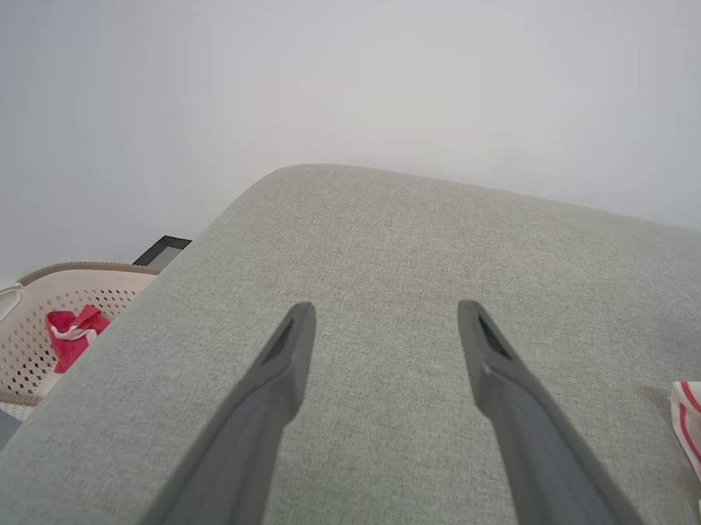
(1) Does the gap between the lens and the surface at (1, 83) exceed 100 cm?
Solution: No
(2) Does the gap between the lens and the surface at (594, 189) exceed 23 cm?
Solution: Yes
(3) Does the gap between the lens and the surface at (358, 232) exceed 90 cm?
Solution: No
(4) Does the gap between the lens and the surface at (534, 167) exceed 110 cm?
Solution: No
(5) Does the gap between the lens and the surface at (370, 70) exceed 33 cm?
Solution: Yes
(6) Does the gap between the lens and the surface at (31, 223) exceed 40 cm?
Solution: Yes
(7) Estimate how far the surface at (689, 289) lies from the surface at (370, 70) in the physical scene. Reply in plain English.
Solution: Close to 50.0 cm.
